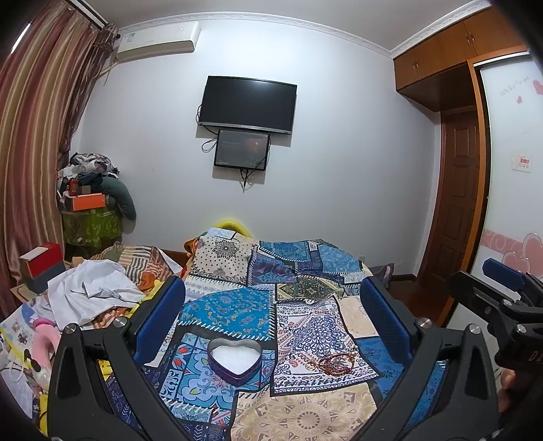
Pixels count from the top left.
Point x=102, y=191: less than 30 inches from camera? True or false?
false

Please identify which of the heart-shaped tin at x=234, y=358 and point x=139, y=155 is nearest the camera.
the heart-shaped tin at x=234, y=358

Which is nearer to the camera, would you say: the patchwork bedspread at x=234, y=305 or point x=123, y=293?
the patchwork bedspread at x=234, y=305

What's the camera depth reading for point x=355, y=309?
~20.2 inches

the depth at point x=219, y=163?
~59.9 inches

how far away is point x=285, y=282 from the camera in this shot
~27.6 inches

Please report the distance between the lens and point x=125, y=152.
~57.3 inches

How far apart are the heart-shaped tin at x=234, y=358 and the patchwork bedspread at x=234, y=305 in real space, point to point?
~7.5 inches

